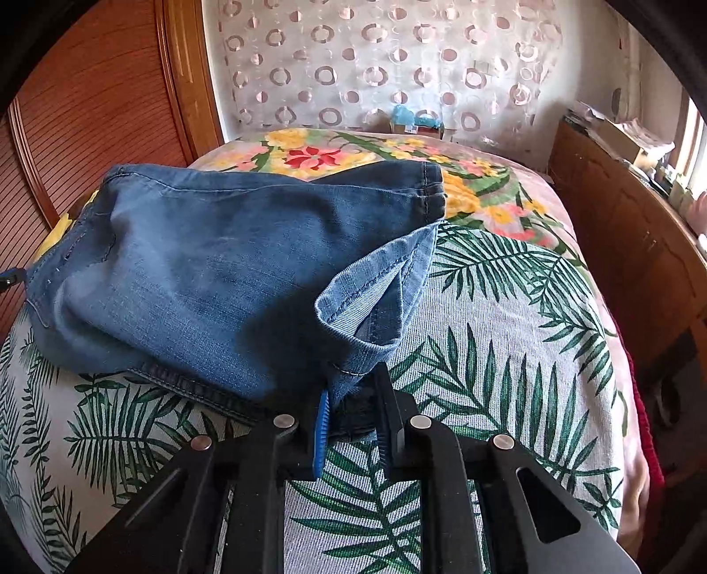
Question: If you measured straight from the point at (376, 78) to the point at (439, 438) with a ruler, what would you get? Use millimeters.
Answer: 1949 millimeters

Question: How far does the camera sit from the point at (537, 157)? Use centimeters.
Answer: 133.3 centimeters

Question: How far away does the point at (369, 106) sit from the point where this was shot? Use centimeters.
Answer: 147.2 centimeters

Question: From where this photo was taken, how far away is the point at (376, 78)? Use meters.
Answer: 1.310 meters

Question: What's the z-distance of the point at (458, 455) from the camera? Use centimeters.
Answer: 6.2 centimeters

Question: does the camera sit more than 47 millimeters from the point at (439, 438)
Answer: yes

